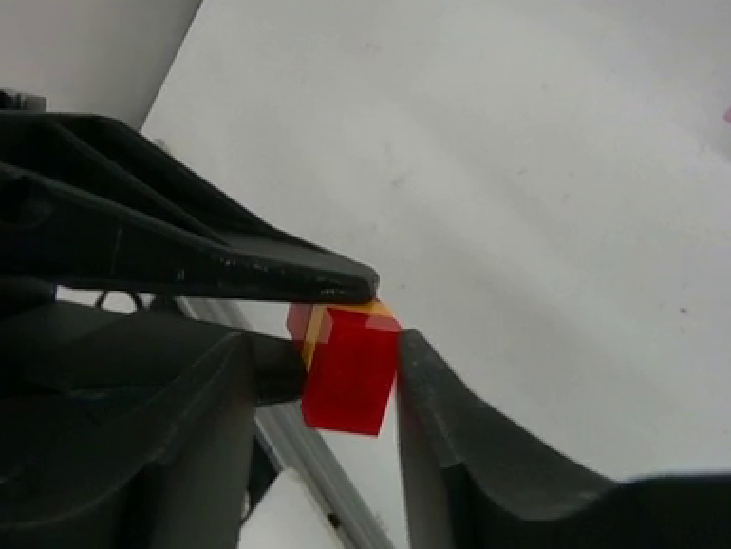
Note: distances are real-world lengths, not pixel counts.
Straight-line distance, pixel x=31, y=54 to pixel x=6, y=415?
61.4 cm
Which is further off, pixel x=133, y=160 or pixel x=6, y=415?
pixel x=133, y=160
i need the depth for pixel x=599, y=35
37.5 cm
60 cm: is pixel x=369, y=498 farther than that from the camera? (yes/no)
no
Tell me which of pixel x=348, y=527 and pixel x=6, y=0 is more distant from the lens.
pixel x=6, y=0
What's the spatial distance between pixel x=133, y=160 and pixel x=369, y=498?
33.5 cm
